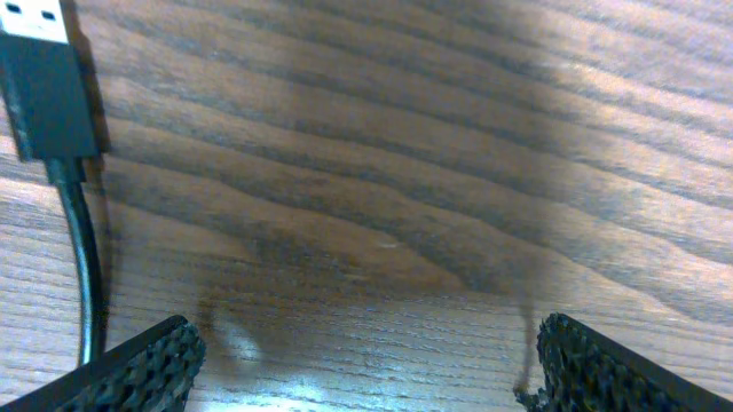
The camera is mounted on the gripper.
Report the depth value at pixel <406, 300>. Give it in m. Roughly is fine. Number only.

0.11

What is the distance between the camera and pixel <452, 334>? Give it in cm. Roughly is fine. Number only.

11

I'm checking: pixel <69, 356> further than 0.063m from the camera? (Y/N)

Y

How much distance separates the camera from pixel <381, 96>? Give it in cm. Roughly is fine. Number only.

10

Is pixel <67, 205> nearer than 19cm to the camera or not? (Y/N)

Y

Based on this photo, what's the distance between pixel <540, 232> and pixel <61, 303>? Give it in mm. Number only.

135

